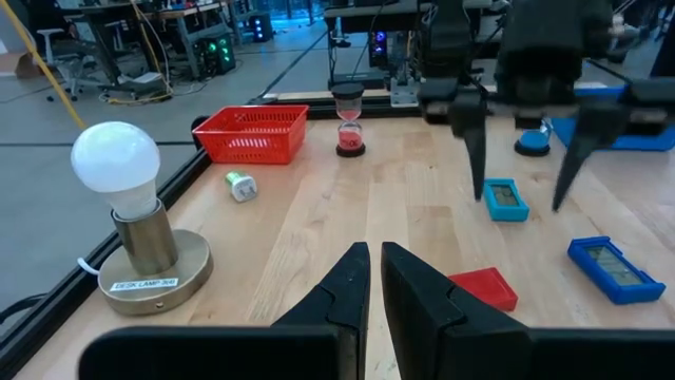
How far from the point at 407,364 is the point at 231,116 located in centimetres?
57.4

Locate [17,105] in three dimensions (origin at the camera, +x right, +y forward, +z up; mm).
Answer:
(-3752, 3940, 1031)

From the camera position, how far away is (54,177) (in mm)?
2374

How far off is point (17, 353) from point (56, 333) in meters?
0.026

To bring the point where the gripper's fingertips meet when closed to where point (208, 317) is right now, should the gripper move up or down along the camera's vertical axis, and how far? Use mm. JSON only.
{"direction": "down", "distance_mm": 86}

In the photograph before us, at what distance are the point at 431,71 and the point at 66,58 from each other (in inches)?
179.63

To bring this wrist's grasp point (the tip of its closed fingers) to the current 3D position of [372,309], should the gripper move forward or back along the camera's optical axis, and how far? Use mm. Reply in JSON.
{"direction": "forward", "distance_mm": 175}

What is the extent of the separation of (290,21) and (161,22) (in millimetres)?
2259

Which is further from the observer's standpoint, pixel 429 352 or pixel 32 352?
pixel 32 352

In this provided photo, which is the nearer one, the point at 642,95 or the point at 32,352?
the point at 642,95

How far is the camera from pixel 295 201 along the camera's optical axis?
0.432m

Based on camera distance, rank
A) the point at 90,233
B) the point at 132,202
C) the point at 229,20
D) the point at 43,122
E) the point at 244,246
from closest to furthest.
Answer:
the point at 132,202 < the point at 244,246 < the point at 90,233 < the point at 43,122 < the point at 229,20

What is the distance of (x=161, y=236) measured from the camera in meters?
0.302

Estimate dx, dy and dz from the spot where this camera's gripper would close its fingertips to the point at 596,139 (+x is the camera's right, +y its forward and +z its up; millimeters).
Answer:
(173, 131, 57)

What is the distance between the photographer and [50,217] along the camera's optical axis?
194.9 cm

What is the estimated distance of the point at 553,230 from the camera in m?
0.346

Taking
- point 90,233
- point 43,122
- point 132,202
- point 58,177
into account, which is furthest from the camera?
point 43,122

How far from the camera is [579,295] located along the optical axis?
0.279 m

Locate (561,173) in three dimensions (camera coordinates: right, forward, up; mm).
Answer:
(163, 250, 15)

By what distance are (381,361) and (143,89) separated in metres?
4.094

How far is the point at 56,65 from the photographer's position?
3.663 m

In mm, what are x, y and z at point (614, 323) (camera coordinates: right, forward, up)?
(208, 256, -98)

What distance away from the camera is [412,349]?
0.074 meters

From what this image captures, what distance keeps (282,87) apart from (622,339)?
138.78 inches

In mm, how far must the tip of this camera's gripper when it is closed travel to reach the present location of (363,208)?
298

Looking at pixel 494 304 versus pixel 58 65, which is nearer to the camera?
pixel 494 304

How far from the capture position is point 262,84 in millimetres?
3821
